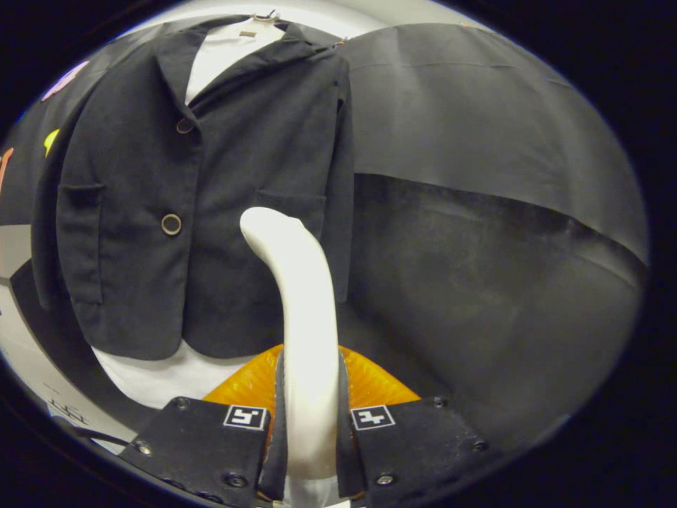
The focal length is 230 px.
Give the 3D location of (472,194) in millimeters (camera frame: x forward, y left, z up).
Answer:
(267, -189, 95)

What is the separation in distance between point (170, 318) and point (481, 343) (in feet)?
1.32

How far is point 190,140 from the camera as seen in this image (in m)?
0.15

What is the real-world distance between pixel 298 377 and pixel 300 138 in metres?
0.24

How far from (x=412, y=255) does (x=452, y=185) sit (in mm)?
137

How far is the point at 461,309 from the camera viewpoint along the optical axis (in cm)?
29.5

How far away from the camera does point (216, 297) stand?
0.637ft

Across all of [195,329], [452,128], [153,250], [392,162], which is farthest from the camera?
[392,162]

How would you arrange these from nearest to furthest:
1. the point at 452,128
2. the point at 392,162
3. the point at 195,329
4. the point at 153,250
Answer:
the point at 153,250, the point at 195,329, the point at 452,128, the point at 392,162

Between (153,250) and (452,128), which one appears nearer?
(153,250)

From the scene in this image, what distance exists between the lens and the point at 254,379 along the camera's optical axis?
9.2 cm

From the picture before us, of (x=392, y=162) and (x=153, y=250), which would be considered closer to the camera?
(x=153, y=250)

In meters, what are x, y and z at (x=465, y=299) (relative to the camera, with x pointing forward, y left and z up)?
(0.291, -0.190, -0.075)

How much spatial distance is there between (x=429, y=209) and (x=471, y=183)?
84 millimetres

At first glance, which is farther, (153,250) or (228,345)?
(228,345)

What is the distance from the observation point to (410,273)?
1.138 feet

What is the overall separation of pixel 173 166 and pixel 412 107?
37.5 centimetres

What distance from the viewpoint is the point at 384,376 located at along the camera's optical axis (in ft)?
0.34

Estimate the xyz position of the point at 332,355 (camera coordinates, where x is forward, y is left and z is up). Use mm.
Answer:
(106, 2, -59)

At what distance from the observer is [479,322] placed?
274 mm

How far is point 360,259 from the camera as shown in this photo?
0.41m

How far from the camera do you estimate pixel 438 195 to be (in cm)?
30.3

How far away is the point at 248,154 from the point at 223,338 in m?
0.21
